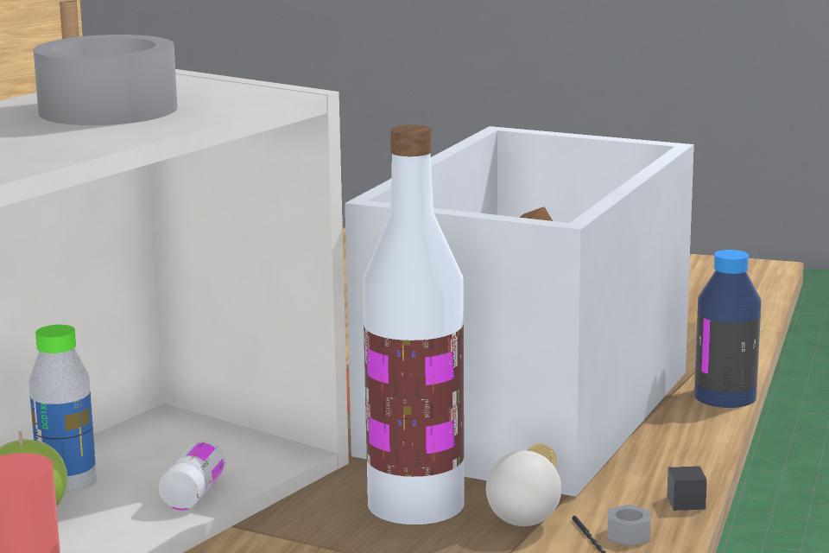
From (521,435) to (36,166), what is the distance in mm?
459

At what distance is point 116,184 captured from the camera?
1448 mm

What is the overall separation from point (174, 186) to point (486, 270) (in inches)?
11.38

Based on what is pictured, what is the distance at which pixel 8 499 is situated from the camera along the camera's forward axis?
1.171m

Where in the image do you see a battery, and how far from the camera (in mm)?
[192,475], 1321 mm

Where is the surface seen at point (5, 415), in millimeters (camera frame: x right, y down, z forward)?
(-327, 111, 1391)

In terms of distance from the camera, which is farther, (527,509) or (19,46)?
(19,46)

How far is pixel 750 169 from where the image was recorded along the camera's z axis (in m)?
4.021

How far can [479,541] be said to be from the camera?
51.37 inches

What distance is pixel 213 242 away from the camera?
1454 mm

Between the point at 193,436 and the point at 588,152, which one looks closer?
the point at 193,436

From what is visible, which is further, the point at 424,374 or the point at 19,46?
the point at 19,46

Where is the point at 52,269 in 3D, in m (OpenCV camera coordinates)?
(-0.293, -0.006, 1.405)

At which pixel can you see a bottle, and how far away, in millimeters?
[728,334], 1536 millimeters

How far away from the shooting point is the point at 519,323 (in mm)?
1356

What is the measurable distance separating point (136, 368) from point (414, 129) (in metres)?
0.381

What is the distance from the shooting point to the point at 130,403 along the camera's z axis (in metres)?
1.507

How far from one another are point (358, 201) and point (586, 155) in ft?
0.965

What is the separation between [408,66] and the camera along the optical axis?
13.468 ft
